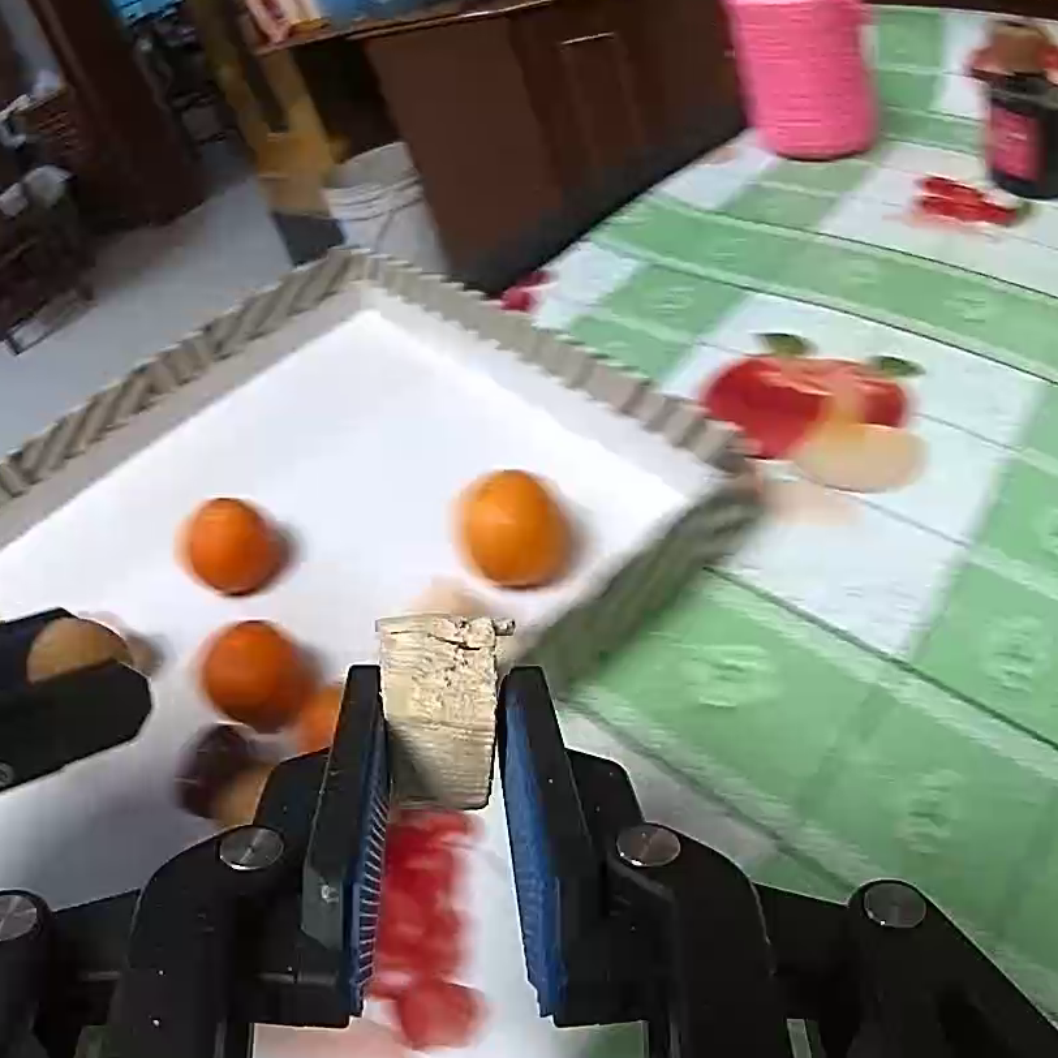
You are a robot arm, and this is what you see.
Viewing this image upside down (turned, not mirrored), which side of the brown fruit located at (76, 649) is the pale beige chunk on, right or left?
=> left
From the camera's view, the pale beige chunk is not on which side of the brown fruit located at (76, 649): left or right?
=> left
